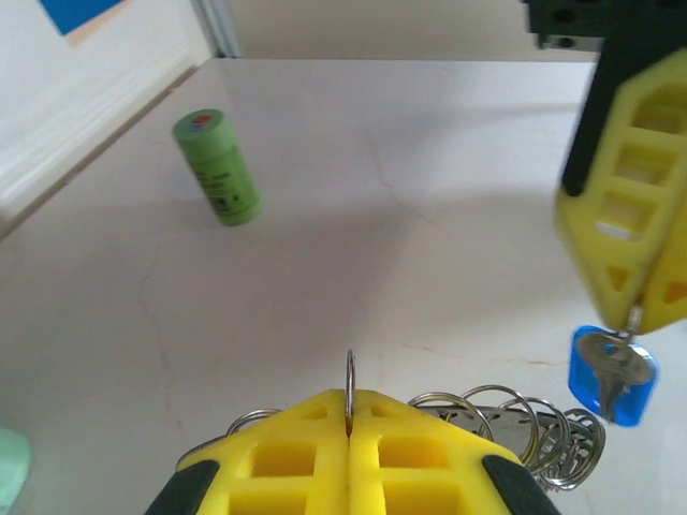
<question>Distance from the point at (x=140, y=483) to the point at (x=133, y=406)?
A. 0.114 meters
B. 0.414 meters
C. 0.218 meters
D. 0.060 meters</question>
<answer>D. 0.060 meters</answer>
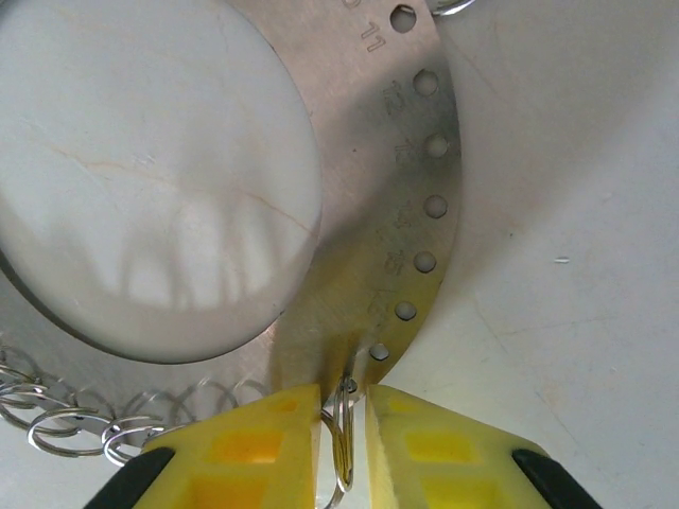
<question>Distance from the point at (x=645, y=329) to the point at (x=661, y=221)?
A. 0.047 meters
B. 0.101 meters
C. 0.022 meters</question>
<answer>C. 0.022 meters</answer>
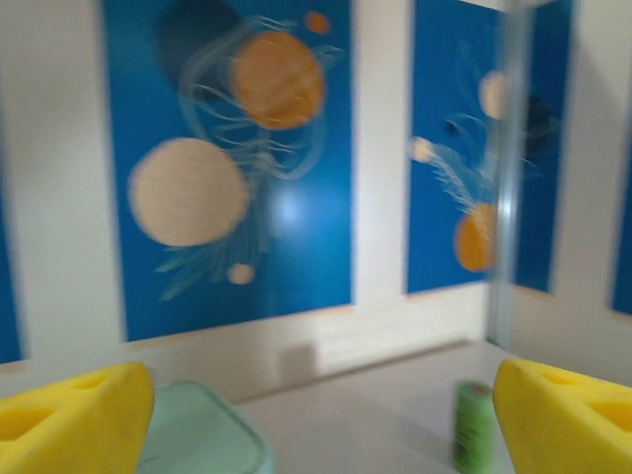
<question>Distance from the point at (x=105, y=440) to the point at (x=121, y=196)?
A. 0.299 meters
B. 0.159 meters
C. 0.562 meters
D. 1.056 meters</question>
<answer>C. 0.562 meters</answer>
